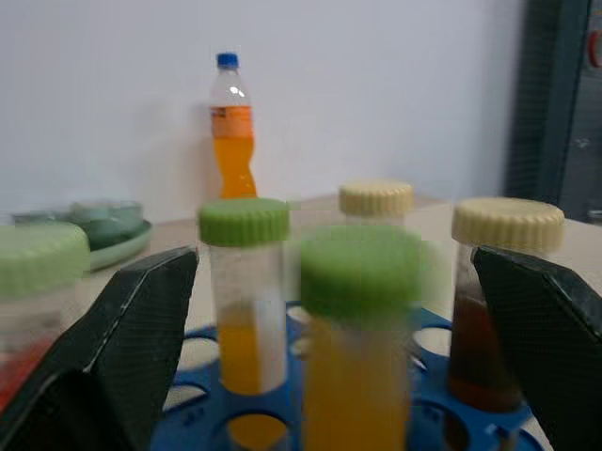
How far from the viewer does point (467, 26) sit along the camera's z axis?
0.893m

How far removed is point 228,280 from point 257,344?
0.097ft

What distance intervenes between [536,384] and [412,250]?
37 mm

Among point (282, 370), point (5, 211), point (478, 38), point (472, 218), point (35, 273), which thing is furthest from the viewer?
point (478, 38)

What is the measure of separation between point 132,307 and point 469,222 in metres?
0.106

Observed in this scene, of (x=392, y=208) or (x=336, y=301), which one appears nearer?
(x=336, y=301)

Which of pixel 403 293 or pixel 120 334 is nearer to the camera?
pixel 120 334

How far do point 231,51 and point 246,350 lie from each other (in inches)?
22.49

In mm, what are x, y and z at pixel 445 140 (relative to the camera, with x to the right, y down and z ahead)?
(363, -224, 944)

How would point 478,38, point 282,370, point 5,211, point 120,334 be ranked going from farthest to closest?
point 478,38 > point 5,211 > point 282,370 > point 120,334

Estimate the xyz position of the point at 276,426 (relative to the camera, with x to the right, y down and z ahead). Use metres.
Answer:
(-0.010, 0.075, 0.138)

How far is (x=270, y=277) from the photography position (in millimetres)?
145

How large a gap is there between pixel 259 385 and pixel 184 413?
0.030 metres

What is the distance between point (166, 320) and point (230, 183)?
50.0 centimetres

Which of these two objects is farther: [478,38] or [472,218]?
[478,38]

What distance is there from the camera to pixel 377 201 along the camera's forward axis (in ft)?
0.575

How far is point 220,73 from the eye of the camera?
21.30 inches

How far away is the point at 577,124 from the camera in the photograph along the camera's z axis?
89.9 cm

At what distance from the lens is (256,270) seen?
14.1 cm

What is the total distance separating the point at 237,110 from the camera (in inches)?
21.19

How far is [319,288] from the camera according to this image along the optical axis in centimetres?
8.7

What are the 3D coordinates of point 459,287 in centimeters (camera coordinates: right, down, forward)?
(5.7, 2.2, 13.6)

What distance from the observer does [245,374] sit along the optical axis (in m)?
0.153
